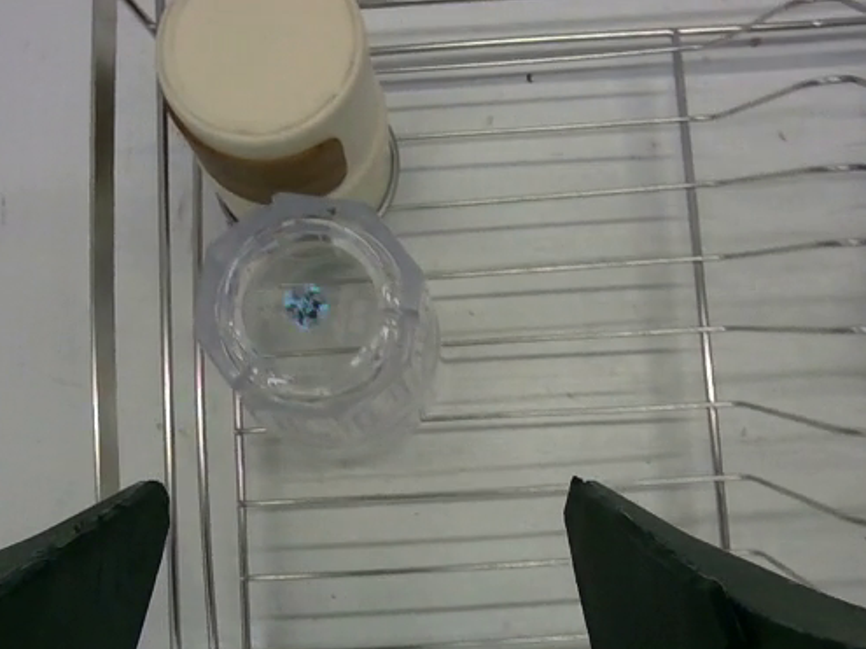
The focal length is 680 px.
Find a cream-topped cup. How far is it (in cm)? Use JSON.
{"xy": [272, 91], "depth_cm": 19.8}
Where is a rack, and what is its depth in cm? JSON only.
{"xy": [739, 368], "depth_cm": 29.8}
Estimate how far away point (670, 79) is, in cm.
31.2
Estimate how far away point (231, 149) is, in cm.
20.3
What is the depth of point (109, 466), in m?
0.296
